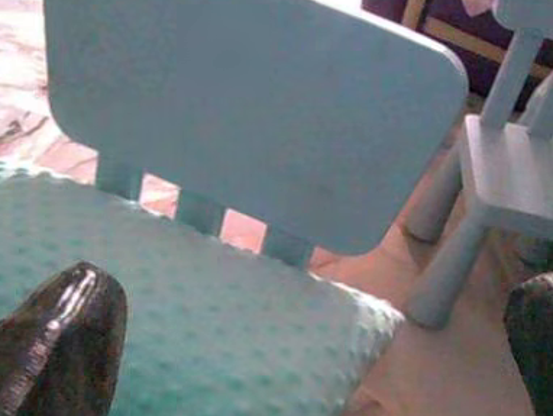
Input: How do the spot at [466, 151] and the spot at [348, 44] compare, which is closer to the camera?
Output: spot at [348, 44]
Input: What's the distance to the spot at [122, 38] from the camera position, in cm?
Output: 52.0
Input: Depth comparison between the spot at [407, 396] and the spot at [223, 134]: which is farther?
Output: spot at [407, 396]
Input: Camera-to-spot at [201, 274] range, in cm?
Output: 46.0
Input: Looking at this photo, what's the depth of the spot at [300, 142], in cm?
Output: 49.5
